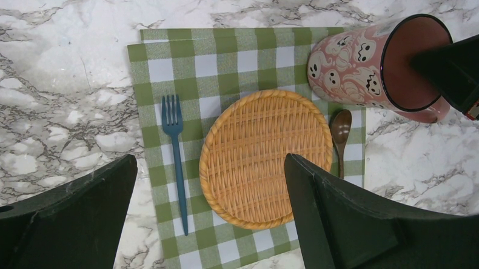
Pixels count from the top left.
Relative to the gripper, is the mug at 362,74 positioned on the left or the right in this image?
right
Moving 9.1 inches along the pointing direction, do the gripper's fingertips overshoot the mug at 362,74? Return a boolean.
true
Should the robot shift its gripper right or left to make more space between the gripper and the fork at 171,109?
right
